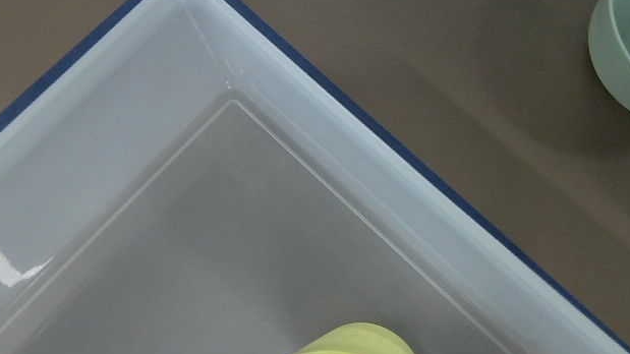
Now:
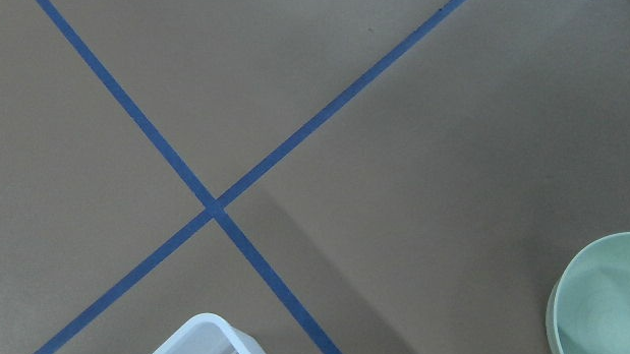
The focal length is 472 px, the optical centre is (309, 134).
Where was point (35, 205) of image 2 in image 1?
out of view
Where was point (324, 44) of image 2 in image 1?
out of view
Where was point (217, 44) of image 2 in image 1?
out of view
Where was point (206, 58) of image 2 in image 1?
out of view
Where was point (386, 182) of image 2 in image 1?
out of view
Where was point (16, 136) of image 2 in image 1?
out of view
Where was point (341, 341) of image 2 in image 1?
[349, 87]
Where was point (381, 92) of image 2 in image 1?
out of view
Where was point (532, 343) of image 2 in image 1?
[572, 70]
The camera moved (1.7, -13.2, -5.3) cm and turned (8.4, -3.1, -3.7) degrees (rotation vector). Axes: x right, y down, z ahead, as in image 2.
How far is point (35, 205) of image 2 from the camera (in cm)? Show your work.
In image 1: out of view, so can't triangulate
Depth ≈ 38.9 cm
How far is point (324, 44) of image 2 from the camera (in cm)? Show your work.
In image 1: out of view, so can't triangulate
Depth ≈ 42.9 cm
